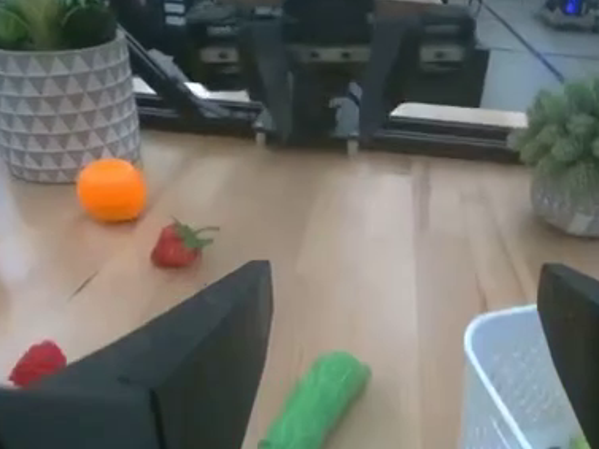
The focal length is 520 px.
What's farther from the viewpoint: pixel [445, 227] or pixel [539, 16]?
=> pixel [539, 16]
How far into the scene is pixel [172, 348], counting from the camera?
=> 2.8 inches
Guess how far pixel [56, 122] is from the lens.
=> 19.1 inches
